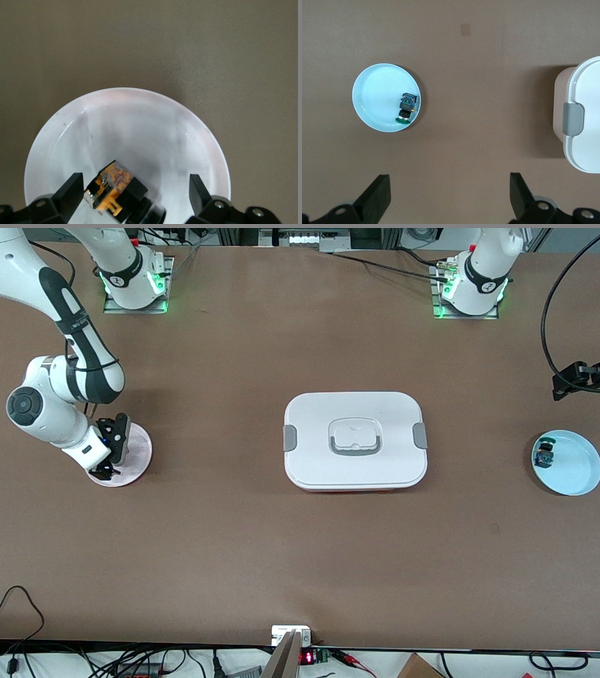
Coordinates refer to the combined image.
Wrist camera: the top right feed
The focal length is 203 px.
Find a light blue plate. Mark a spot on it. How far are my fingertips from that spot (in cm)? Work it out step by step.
Where the fingertips would meet: at (451, 177), depth ~ 16.4 cm
Light blue plate: at (373, 99), depth ~ 55.4 cm
Ahead = object depth - fingertip depth = 55.4 - 16.4 = 39.0 cm
Right of the fingertips ~ -23.7 cm
Down from the fingertips ~ -6.6 cm
Distance = sqrt(ahead**2 + right**2 + down**2) = sqrt(39.0**2 + (-23.7)**2 + (-6.6)**2) = 46.1 cm
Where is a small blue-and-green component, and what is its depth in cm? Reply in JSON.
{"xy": [406, 108], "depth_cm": 52.6}
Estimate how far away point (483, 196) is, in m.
0.60
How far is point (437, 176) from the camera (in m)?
0.59
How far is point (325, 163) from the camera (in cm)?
59.7
